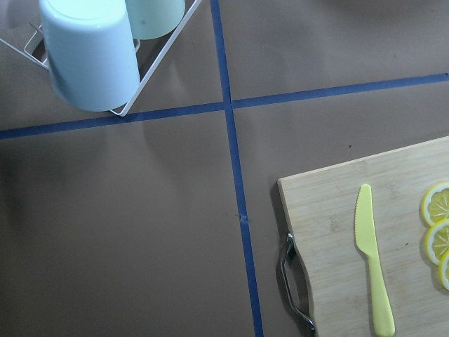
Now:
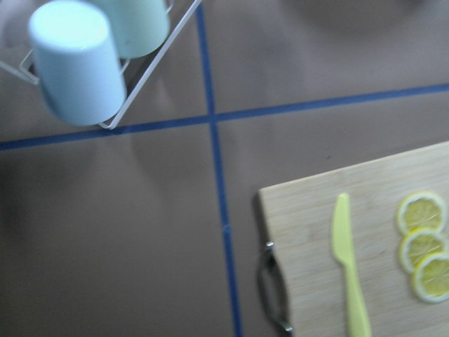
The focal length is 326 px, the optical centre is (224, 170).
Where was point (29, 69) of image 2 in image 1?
[34, 53]
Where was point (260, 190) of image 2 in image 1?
[280, 180]
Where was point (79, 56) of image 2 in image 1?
[94, 35]
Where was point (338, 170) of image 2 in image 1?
[361, 158]
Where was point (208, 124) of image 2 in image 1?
[223, 111]
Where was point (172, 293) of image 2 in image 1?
[189, 287]
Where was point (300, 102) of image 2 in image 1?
[321, 87]
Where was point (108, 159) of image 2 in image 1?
[119, 149]
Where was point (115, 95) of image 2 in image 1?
[129, 79]
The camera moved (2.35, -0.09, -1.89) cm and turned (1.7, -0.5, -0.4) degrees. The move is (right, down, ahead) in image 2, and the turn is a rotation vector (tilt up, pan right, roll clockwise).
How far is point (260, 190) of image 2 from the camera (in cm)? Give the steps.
Same point in image 1: (280, 180)
Lens distortion: small
Corrected for the turn = (280, 180) rotated by (-1.7, 0.5, 0.4) degrees = (283, 190)
Parallax in x = 283 − 260 = 23 px
Pixels from centre = 283 − 224 = 59 px
Depth = (focal length × move right − pixels from centre × move ahead) ÷ parallax = (326 × 2.35 − 59 × (-1.89)) ÷ 23 = (766.1 − (-111.51)) ÷ 23 = 877.61 ÷ 23 = 38.2 cm
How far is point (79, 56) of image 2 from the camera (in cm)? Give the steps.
Same point in image 1: (94, 35)
Lens distortion: small
Corrected for the turn = (94, 35) rotated by (-1.7, 0.5, 0.4) degrees = (100, 46)
Parallax in x = 100 − 79 = 21 px
Pixels from centre = 100 − 224 = -124 px
Depth = (focal length × move right − pixels from centre × move ahead) ÷ parallax = (326 × 2.35 − (-124) × (-1.89)) ÷ 21 = (766.1 − 234.36) ÷ 21 = 531.74 ÷ 21 = 25.3 cm
